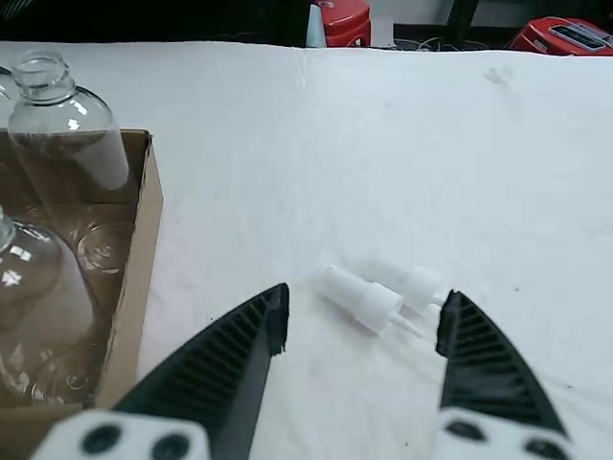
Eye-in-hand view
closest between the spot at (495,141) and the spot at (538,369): The spot at (538,369)
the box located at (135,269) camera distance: 198 mm
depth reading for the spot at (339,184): 293 mm
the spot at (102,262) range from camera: 236 mm
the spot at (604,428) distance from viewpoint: 199 mm
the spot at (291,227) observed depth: 264 mm
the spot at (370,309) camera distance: 213 mm
